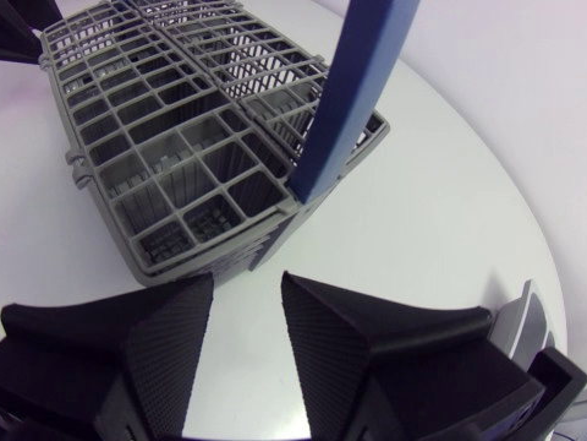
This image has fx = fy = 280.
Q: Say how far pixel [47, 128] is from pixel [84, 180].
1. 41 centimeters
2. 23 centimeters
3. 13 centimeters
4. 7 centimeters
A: 2
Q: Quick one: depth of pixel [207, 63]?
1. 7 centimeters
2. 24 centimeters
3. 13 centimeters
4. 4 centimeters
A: 3
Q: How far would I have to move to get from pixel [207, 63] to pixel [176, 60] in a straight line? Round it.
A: 2 centimeters
